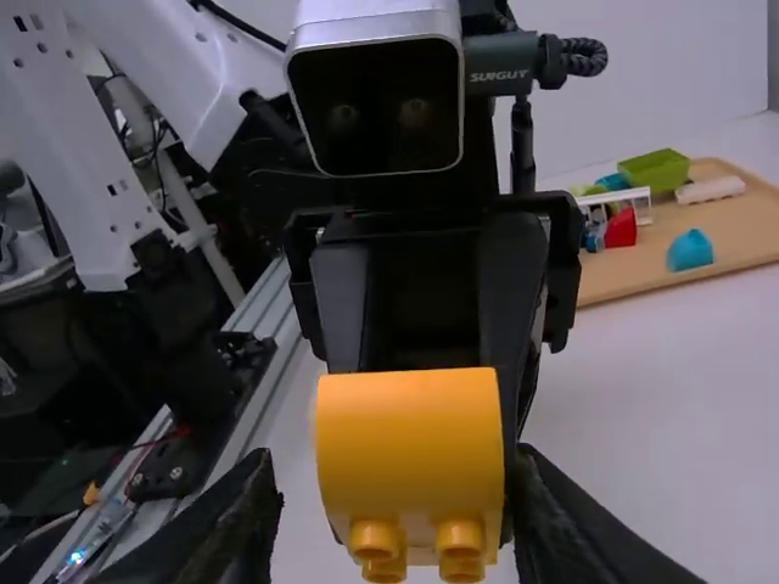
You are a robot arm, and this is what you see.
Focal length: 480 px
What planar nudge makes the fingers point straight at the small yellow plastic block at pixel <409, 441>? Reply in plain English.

0.2cm right and 1.7cm up to line up with the small yellow plastic block at pixel <409, 441>.

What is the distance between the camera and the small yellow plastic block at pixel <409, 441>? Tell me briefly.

7.8cm.

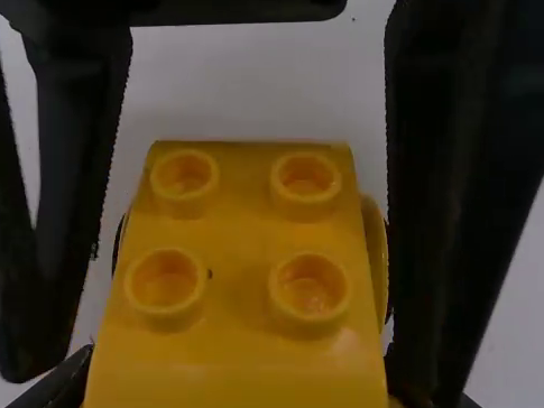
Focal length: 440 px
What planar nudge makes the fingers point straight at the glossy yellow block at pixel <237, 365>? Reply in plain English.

0.0cm right and 3.3cm up to line up with the glossy yellow block at pixel <237, 365>.

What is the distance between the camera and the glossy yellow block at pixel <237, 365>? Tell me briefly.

5.3cm.

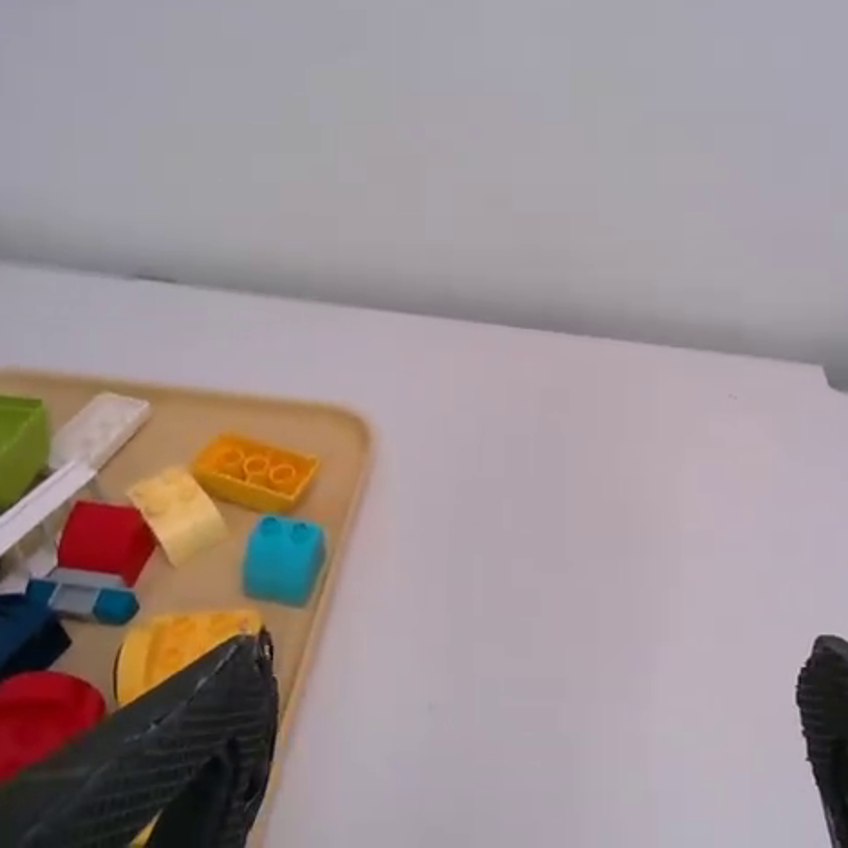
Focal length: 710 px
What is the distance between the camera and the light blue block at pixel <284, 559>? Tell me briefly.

34.9cm.

